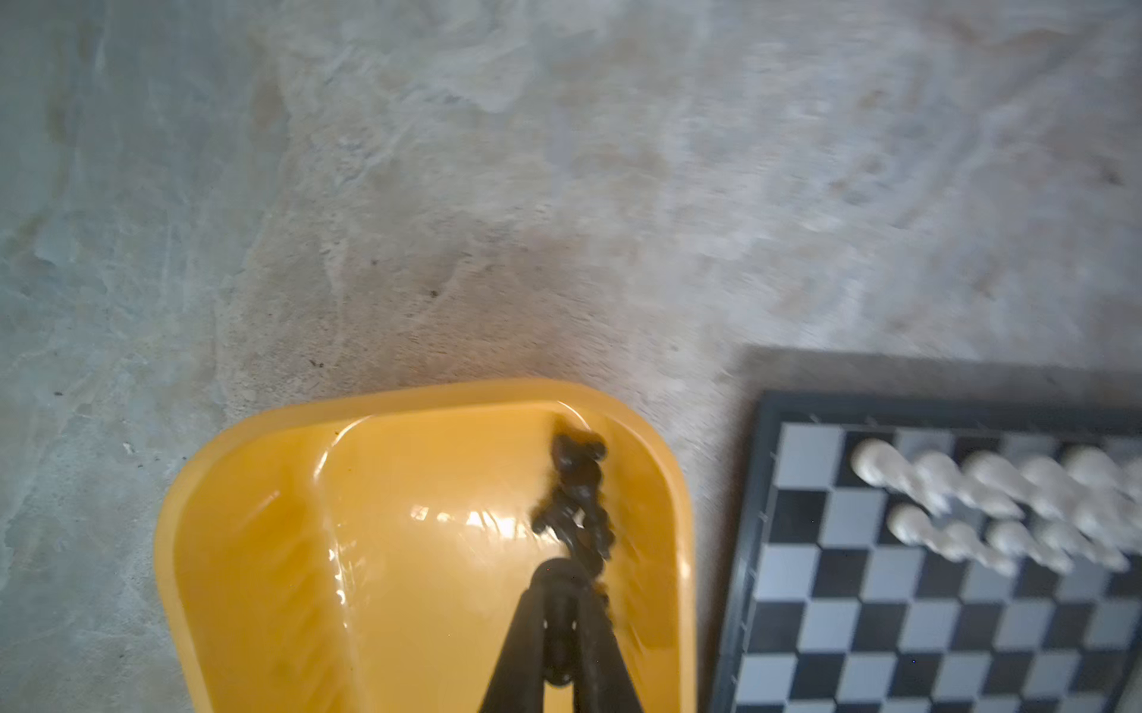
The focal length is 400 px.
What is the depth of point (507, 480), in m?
0.187
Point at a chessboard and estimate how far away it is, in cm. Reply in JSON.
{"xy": [866, 625], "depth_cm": 20.1}
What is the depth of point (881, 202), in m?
0.180
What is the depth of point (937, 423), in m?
0.181
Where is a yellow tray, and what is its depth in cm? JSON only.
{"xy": [351, 553], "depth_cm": 18.4}
